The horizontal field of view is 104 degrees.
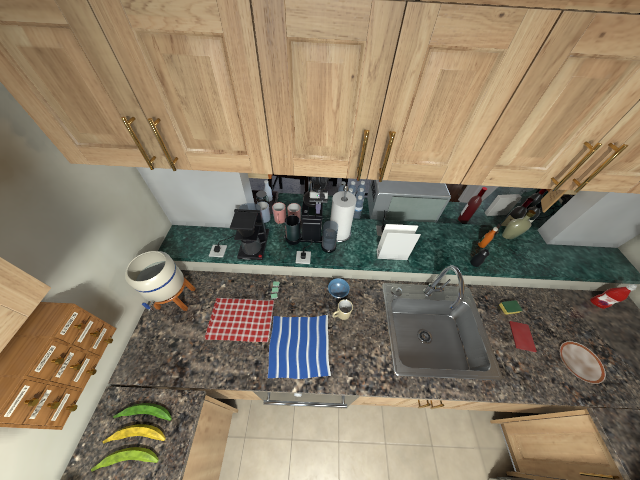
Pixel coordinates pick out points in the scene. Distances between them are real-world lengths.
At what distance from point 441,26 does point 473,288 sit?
1.424m

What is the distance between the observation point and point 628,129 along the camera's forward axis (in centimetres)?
70.5

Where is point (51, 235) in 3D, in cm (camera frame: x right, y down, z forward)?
(-94.4, -1.6, 88.3)

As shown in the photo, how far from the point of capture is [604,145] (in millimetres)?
744

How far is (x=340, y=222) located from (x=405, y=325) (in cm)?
76.1

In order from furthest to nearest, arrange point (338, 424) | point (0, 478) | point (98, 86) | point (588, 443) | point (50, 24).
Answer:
point (338, 424) → point (588, 443) → point (0, 478) → point (98, 86) → point (50, 24)

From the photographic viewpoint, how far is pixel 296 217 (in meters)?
1.468

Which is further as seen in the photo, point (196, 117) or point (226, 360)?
point (226, 360)

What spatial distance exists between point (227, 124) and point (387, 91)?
457 mm

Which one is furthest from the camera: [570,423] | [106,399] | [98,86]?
[570,423]

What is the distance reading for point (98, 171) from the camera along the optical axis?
1056mm

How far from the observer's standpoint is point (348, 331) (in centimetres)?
134.8

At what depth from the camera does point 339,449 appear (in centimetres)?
174.3

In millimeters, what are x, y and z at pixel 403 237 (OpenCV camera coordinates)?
(445, -13, 1338)

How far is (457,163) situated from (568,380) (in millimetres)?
1295

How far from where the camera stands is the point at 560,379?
1240mm

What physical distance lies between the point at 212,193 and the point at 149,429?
1.100 meters

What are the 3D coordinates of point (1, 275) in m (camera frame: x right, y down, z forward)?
(-0.613, 0.068, 0.483)

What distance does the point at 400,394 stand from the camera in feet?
3.851

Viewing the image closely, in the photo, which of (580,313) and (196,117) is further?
(580,313)

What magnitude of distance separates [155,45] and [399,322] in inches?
64.38

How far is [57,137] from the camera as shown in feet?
2.585

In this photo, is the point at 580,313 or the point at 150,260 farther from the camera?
the point at 580,313
